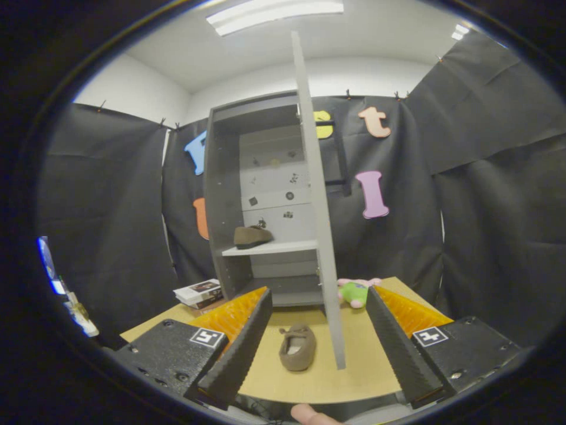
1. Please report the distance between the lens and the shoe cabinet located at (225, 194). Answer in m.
roughly 0.74 metres
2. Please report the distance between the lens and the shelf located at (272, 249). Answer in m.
roughly 0.60 metres
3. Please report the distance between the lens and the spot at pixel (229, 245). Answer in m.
roughly 0.70 metres
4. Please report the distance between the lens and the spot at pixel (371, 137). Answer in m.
roughly 0.99 metres
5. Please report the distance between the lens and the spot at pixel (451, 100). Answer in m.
roughly 0.44 metres
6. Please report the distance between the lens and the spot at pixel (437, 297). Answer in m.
roughly 0.84 metres
